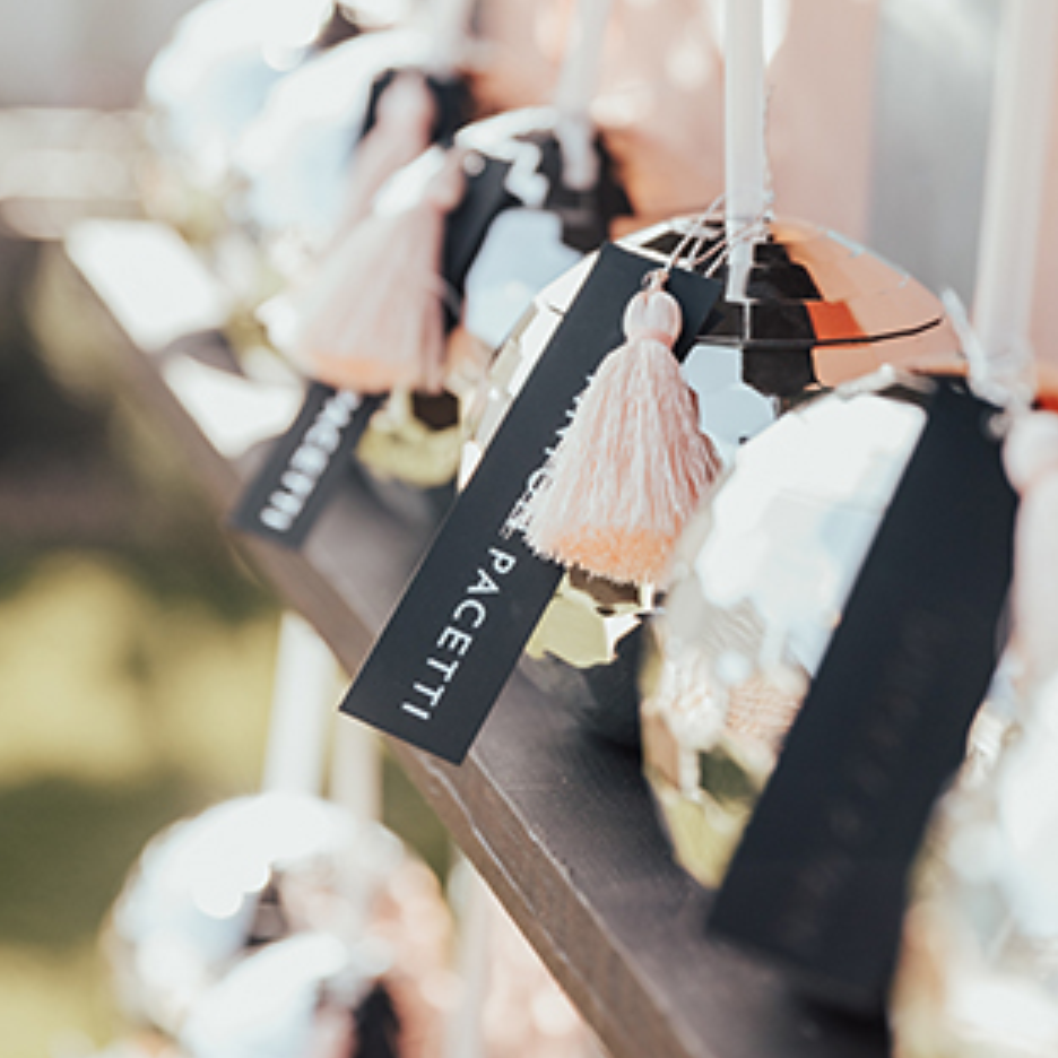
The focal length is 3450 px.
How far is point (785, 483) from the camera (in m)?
0.558
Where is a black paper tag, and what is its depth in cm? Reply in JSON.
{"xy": [879, 720], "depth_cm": 52.8}
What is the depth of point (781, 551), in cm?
55.1
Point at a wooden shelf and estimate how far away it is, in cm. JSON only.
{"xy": [642, 927], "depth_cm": 58.4}
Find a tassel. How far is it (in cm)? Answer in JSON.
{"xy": [625, 459], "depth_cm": 60.9}
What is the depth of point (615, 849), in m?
0.617
